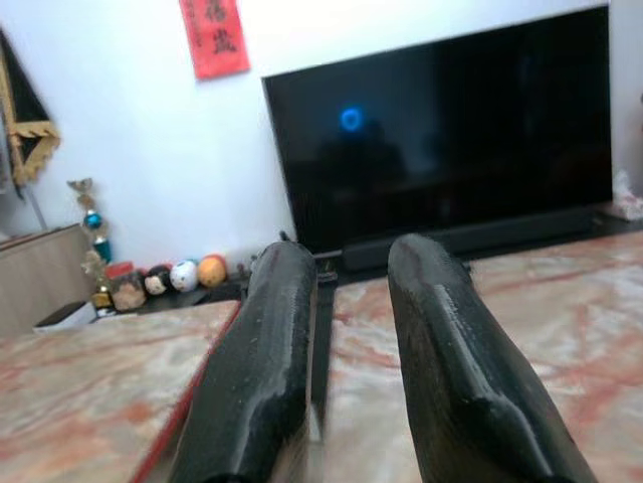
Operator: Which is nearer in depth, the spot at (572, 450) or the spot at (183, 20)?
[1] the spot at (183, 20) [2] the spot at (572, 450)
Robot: [2]
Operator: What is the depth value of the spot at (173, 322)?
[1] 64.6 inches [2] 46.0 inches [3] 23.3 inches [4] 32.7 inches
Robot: [4]
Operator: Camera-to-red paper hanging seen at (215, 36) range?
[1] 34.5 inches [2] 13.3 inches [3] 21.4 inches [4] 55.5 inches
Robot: [4]
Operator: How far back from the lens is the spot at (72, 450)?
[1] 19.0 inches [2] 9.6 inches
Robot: [1]
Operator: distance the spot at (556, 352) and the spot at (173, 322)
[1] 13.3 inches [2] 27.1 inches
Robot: [2]
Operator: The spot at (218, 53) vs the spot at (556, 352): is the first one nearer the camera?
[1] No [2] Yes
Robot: [1]
